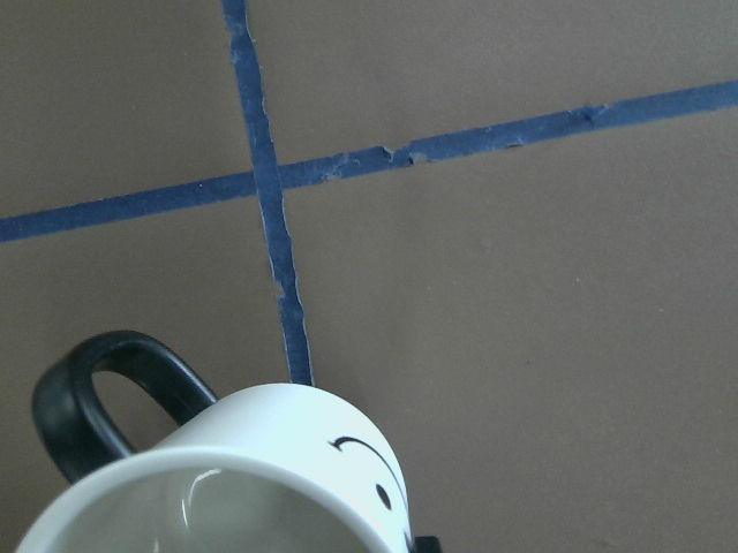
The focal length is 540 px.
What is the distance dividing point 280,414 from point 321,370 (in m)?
0.065

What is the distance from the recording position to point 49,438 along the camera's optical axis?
116 millimetres

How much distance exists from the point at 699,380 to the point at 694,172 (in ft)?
0.267

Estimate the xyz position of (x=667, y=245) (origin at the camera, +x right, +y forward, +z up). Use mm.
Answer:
(116, 207, 13)

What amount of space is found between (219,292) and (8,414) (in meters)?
0.104

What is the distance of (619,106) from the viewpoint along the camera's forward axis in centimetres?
20.7

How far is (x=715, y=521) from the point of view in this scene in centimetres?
21.0

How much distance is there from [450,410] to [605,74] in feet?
0.475

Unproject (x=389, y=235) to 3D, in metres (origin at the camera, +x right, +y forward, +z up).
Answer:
(0.008, 0.212, 0.017)

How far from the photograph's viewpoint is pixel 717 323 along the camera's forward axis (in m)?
0.207

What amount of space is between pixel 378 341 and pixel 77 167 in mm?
142

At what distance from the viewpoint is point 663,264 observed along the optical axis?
0.208 meters

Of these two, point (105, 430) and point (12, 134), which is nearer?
point (105, 430)

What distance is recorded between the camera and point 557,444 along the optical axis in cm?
21.2

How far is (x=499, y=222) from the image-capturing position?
8.28 inches

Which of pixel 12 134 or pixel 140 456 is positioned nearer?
pixel 140 456

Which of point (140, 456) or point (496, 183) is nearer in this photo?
point (140, 456)

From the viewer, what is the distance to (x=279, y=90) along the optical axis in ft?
0.699

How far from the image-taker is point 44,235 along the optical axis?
21.9 centimetres

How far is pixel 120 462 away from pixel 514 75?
0.613ft

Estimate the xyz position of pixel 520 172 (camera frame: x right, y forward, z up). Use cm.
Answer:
(5.9, 20.9, 4.2)
